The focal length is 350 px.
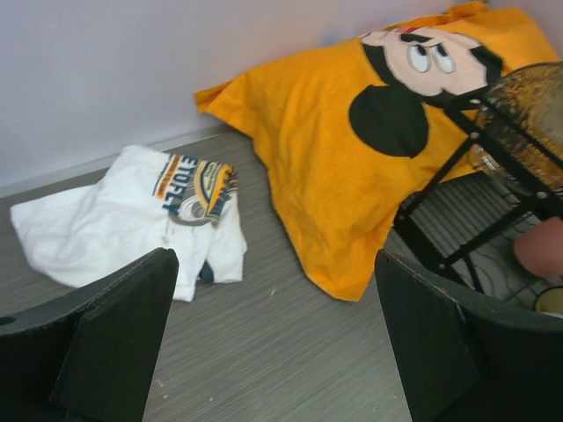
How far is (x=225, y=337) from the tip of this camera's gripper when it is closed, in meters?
0.36

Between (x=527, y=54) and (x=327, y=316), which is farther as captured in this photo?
(x=527, y=54)

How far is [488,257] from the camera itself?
0.57m

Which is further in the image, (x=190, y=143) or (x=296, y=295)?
(x=190, y=143)

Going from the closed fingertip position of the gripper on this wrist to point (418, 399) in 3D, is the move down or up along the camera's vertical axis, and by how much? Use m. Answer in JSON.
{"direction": "down", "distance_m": 0.039}

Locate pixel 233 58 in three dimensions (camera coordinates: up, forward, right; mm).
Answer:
(271, 603, -86)

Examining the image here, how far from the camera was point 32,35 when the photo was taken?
427mm

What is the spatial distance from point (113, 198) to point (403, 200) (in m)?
0.45

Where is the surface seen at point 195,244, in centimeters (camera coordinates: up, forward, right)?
(-4.7, 50.9, -12.7)

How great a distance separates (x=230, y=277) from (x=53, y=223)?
10.90 inches

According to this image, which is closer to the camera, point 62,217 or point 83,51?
point 83,51

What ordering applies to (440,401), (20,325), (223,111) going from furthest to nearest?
1. (223,111)
2. (440,401)
3. (20,325)

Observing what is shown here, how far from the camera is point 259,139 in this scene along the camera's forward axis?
635 millimetres

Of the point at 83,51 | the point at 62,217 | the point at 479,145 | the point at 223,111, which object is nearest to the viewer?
the point at 479,145

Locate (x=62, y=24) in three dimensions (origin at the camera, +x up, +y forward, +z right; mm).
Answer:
(240, 435, -279)

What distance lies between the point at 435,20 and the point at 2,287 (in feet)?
3.06

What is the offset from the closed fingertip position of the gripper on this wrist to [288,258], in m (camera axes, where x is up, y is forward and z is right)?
(-0.053, 0.397, 0.014)

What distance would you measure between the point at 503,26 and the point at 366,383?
0.74m

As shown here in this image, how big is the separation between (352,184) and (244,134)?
268 mm

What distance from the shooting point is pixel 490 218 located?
62.5 cm

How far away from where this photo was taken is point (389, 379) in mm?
468

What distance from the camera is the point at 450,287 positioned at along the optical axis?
9.8 cm

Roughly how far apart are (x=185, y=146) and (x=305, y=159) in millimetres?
244

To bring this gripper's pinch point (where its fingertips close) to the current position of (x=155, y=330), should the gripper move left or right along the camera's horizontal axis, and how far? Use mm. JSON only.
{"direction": "left", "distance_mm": 42}

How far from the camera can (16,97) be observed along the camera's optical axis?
0.47 meters

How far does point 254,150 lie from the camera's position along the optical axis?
2.160 feet

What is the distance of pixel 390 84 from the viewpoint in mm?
558
